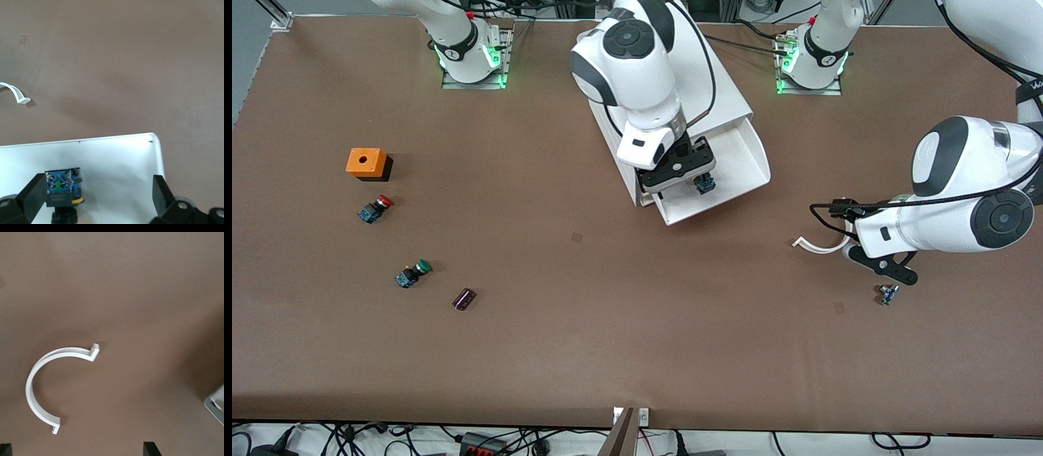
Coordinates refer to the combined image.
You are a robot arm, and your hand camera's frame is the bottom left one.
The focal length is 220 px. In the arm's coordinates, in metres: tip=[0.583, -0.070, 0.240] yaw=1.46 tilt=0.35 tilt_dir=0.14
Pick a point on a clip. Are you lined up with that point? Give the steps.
Clip: pixel (30, 389)
Going straight down, the gripper lands at: (73, 341)
Offset right in the picture ≈ -0.084 m
Offset up in the picture ≈ -0.085 m
Picture right, in the arm's axes = (cos(yaw), sin(yaw)) = (cos(1.46), sin(1.46)) = (0.111, 0.994)
Picture up, in the arm's axes = (-sin(yaw), cos(yaw)) = (-0.994, 0.111)
Move = offset right × picture right + offset up × picture up = -0.084 × (0.111, 0.994) + (-0.085) × (-0.994, 0.111) = (0.075, -0.093) m
Goal = tip + move = (0.583, -0.070) + (0.075, -0.093) = (0.658, -0.163) m
Distance to move = √(0.075² + (-0.093)²) = 0.119 m
Lined up (within 0.02 m)? 0.119 ≥ 0.02, so no
